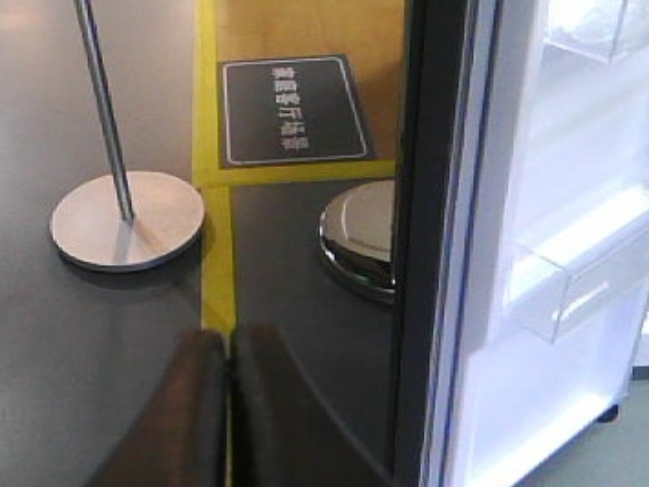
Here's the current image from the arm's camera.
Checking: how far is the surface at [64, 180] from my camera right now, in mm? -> approx. 1714 millimeters
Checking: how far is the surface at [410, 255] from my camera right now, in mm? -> approx. 811 millimeters
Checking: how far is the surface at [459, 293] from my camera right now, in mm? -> approx. 803 millimeters
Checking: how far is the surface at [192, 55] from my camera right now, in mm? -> approx. 2111 millimeters
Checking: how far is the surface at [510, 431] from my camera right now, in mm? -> approx. 1051 millimeters
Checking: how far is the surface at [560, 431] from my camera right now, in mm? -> approx. 1135 millimeters
